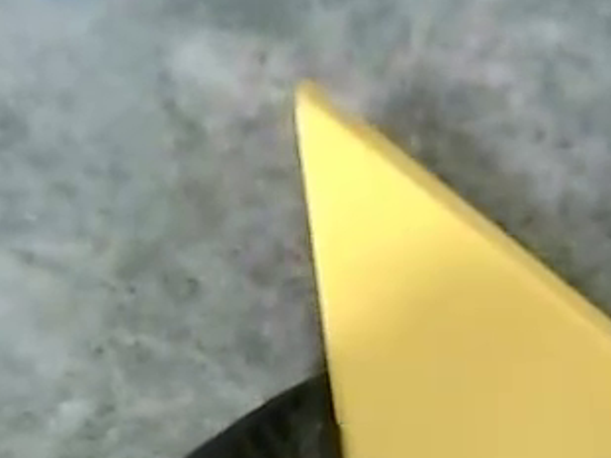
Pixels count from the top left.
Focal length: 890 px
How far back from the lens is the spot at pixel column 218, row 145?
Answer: It's about 10.7 centimeters away.
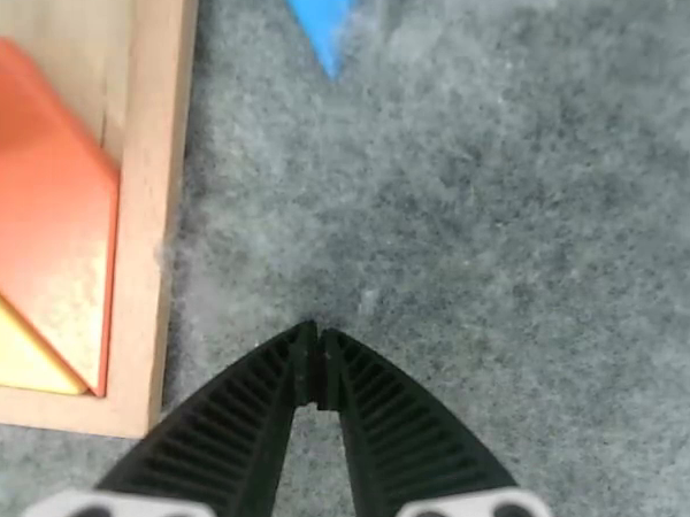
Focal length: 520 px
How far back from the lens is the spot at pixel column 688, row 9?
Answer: It's about 10.9 centimeters away.
